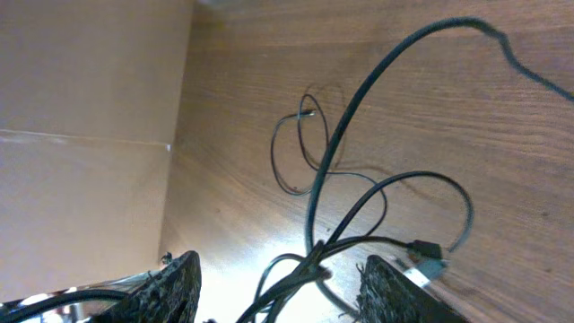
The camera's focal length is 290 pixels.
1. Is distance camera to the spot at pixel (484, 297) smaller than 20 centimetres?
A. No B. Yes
A.
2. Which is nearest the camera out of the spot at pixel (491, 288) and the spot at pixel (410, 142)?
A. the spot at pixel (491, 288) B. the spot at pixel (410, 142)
A.
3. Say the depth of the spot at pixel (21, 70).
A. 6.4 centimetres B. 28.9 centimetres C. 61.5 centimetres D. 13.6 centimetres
C.
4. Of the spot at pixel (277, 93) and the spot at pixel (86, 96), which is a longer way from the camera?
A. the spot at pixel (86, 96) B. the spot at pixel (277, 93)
A.
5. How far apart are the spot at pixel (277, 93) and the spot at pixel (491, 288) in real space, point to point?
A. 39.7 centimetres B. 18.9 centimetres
A.
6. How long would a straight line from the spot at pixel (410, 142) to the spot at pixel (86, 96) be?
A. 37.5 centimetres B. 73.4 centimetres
B.
